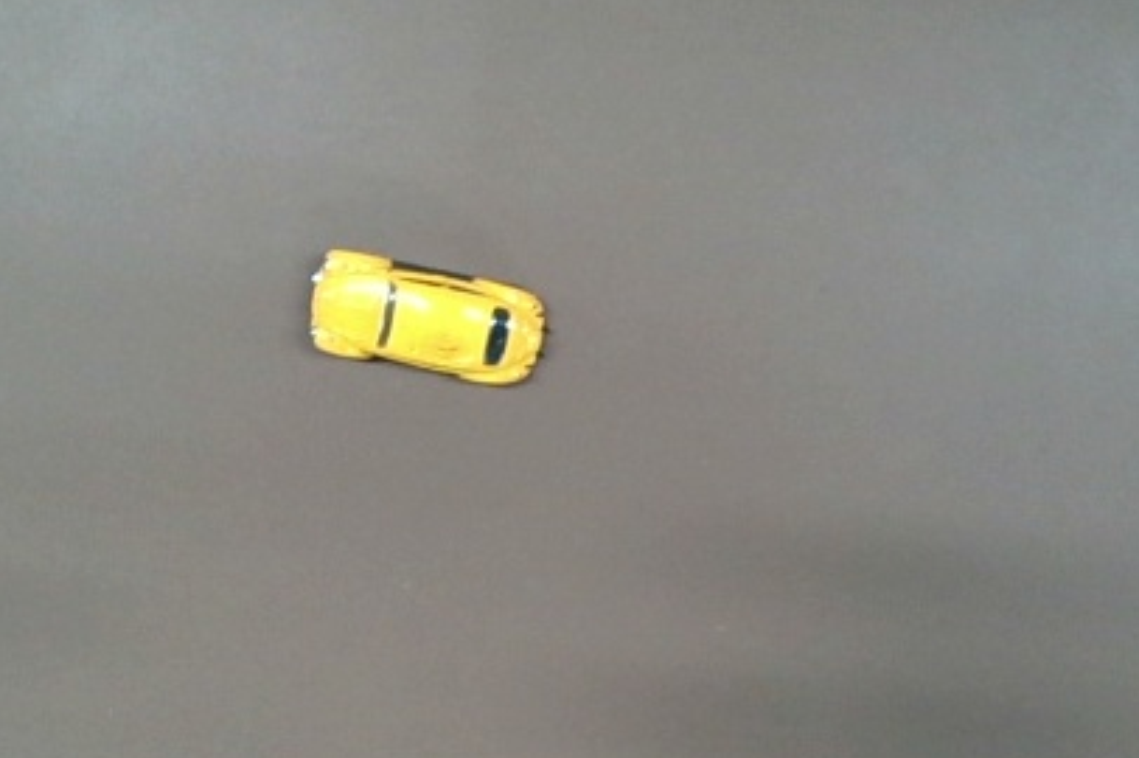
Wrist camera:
[INFO] the yellow beetle car @ (461, 327) width (real) (centimeters): 4
[INFO] the yellow beetle car @ (461, 327) end-to-end length (centimeters): 11
